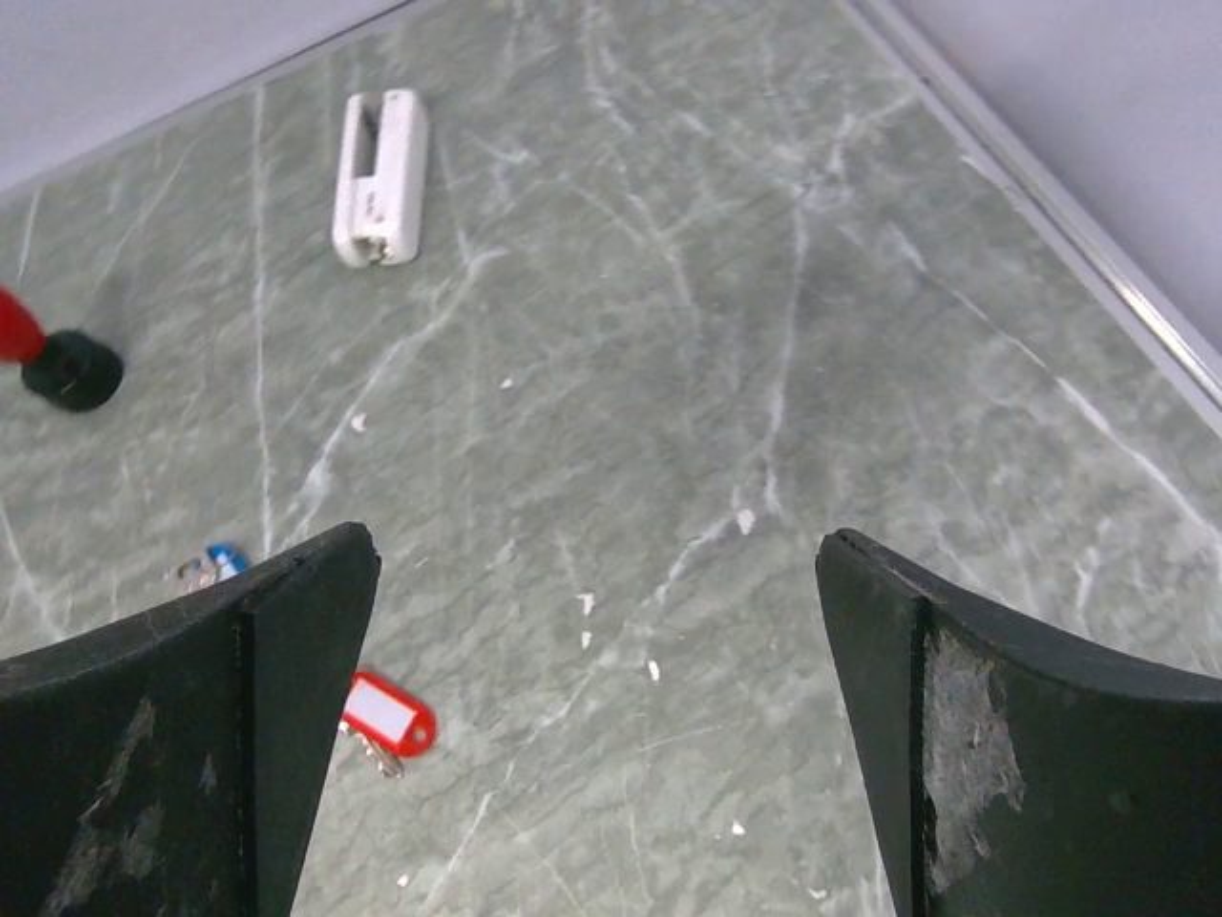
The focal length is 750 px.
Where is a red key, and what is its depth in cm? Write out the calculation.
Pixel: (388, 713)
Opposite edges: (369, 744), (405, 690)
Apparent size = √((405 − 369)² + (744 − 690)²) = 65 px
Real size ≈ 2.6 cm
Distance = focal length × real size ÷ apparent size = 750 × 2.6 ÷ 65 = 30.0 cm
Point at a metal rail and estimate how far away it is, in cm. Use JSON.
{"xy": [1070, 230], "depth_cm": 36.3}
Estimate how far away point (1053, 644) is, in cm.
8.4
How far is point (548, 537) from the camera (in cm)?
33.9
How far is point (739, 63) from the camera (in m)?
0.424
